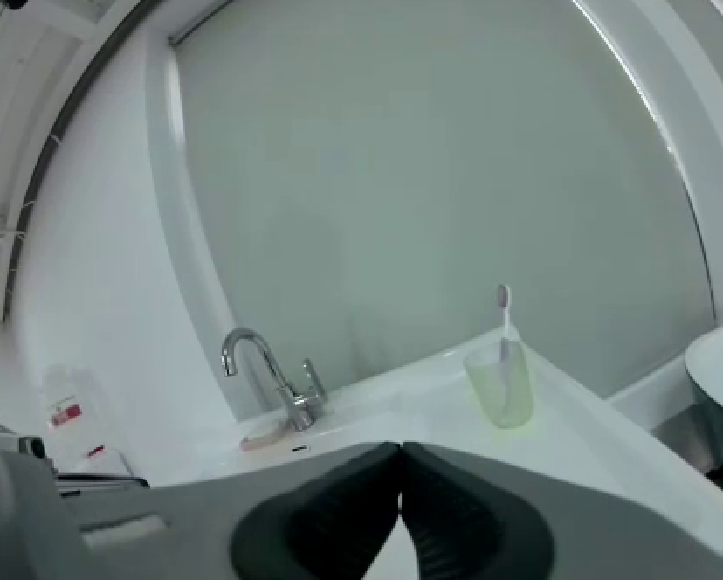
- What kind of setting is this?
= A bathroom sink area
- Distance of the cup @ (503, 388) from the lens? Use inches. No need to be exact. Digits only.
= 11
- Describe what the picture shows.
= A gripper's dark fingers point toward a white sink with a chrome faucet and a pale green cup holding a toothbrush, in front of a large plain grey-green panel.
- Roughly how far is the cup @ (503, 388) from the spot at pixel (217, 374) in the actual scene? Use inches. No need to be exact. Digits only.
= 29
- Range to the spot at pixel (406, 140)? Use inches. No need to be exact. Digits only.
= 26
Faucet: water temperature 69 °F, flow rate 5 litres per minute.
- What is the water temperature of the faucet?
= The faucet's water temperature is 69 °F.
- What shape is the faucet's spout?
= The spout is a curved arch that bends over and points down.
